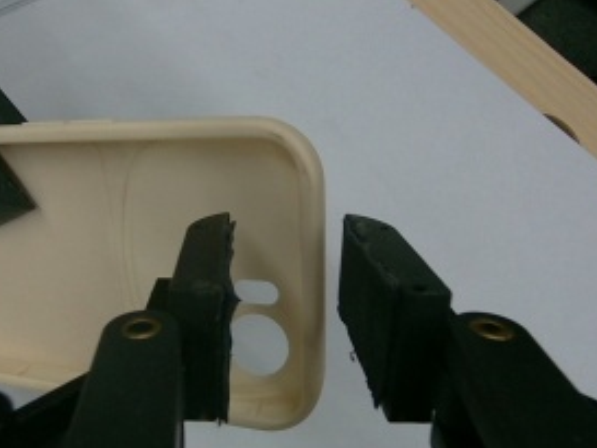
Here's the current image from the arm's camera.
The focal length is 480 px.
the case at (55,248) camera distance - 13.7 cm.
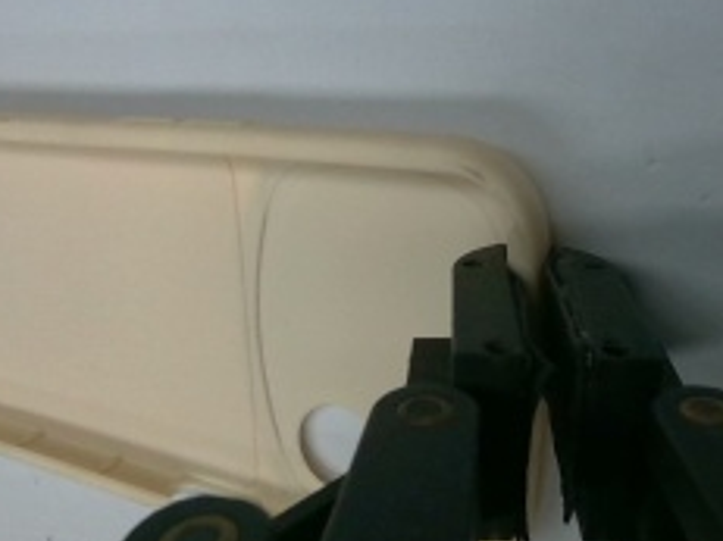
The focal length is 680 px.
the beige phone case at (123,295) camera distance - 15.2 cm.
